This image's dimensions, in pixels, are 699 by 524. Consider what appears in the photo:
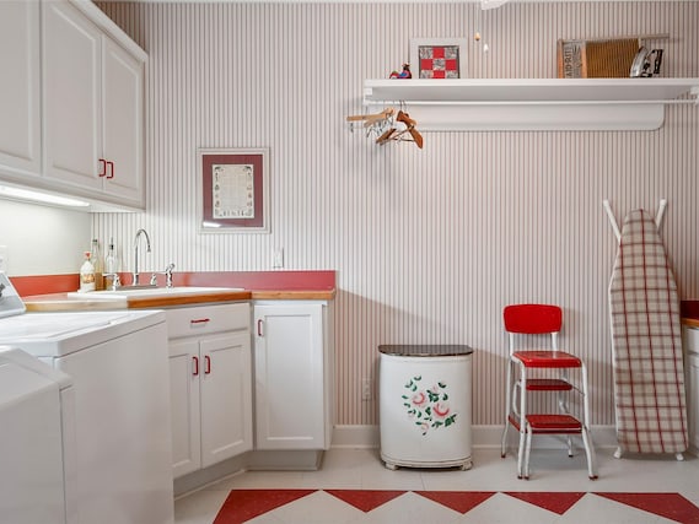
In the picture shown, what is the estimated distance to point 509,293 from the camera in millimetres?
2992

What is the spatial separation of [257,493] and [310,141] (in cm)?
193

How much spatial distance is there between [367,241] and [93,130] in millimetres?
1518

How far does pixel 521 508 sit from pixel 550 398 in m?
0.90

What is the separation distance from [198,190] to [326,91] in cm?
96

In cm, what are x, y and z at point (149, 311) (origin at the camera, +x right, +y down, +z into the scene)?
(-80, 20, 205)

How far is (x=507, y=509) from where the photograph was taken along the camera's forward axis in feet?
7.32

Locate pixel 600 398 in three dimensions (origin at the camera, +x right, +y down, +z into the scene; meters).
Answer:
(1.49, 0.81, 2.98)

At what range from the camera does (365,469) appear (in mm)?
2698

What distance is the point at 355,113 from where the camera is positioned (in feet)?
9.87

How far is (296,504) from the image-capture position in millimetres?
2321

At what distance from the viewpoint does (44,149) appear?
2.00 meters

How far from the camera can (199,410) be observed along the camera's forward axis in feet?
8.00

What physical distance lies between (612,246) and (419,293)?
1174 mm

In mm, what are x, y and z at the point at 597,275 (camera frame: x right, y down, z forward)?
(1468, 80, 2965)

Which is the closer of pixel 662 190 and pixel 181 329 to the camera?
pixel 181 329

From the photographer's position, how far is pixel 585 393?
261 centimetres

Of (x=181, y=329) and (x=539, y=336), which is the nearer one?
(x=181, y=329)

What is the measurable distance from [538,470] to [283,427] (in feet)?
4.46

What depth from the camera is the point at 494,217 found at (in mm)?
2989

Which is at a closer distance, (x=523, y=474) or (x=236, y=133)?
(x=523, y=474)
